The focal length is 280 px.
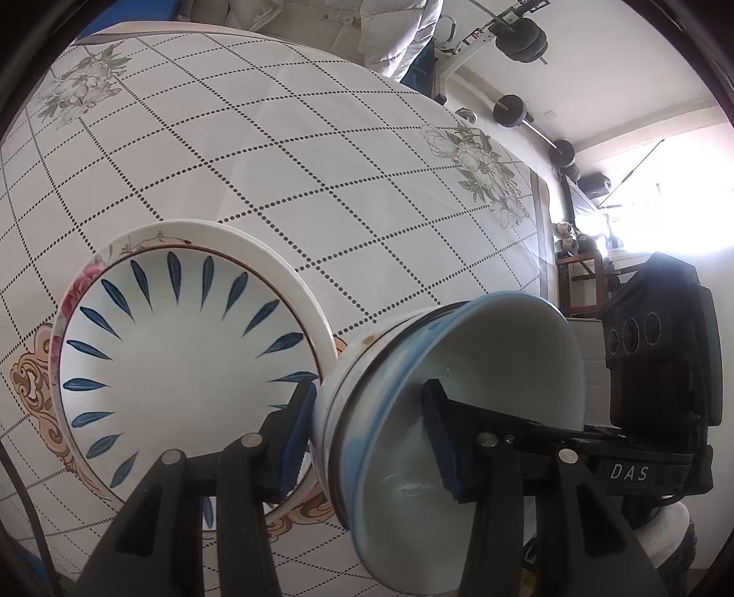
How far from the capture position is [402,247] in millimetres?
243

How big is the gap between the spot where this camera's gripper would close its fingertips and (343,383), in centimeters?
3.0

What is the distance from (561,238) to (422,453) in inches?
88.59

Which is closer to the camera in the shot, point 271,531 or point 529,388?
point 529,388

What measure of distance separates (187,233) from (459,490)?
0.175 meters

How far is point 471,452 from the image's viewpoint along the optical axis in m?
0.075

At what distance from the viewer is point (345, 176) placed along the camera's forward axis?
22.3 centimetres

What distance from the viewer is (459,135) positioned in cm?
29.5

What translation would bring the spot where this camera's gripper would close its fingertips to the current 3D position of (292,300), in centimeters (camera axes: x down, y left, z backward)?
(-4.2, 4.3, -2.6)

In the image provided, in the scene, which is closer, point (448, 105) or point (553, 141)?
point (448, 105)

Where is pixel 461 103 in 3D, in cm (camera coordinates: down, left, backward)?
(-136.1, -60.4, -138.1)

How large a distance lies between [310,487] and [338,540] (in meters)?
0.112

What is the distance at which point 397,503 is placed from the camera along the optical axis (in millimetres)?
121

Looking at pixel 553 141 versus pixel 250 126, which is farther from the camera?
pixel 553 141

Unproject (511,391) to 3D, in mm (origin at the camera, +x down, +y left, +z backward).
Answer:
(46, -85, -148)

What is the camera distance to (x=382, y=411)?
8.1 centimetres

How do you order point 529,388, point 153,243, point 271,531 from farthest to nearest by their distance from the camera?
1. point 271,531
2. point 529,388
3. point 153,243

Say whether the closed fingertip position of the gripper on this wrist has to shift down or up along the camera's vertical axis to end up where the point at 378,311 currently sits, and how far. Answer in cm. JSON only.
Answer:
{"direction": "up", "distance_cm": 3.6}

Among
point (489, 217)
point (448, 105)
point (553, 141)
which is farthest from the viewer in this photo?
point (553, 141)

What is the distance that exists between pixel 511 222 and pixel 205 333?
35.9 cm

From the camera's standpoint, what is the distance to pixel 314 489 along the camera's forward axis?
0.194m

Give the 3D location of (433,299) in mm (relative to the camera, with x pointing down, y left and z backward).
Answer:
(-12, -59, -254)

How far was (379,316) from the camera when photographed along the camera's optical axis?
0.230 meters

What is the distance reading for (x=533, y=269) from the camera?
13.27 inches

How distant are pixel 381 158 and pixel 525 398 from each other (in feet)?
0.776

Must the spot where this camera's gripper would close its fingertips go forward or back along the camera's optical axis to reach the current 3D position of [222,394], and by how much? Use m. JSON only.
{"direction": "forward", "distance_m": 0.025}
